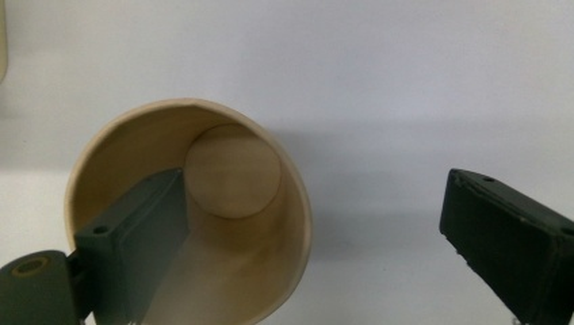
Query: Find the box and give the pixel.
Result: Not in view
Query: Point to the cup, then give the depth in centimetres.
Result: 230,168, 16.6 centimeters
